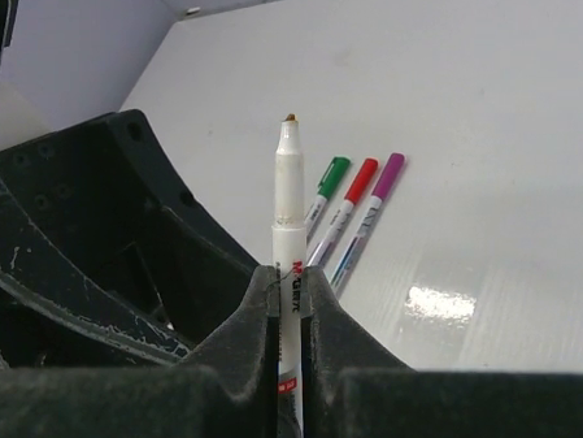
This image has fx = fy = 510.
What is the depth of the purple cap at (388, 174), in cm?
43.6
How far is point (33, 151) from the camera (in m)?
0.166
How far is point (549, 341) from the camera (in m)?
0.295
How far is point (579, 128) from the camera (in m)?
0.352
